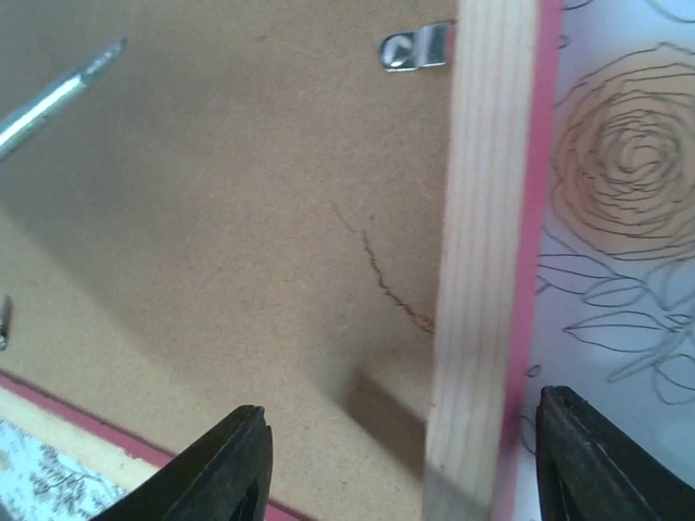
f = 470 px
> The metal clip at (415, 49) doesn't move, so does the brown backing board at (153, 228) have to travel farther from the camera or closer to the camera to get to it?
closer
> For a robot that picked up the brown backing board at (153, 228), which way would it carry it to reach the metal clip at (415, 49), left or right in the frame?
right
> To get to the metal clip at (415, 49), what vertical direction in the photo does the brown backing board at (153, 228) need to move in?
up
